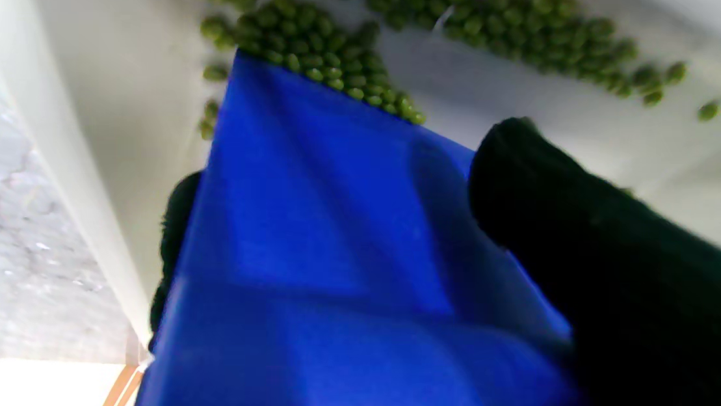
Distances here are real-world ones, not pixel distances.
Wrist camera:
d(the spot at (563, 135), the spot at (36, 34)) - 16.5 cm
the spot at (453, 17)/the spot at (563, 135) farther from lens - the spot at (563, 135)
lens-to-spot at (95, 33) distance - 9.4 cm
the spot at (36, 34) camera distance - 9.3 cm
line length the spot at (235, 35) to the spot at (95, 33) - 3.7 cm
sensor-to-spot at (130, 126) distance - 12.0 cm
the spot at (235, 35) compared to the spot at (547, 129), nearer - the spot at (235, 35)
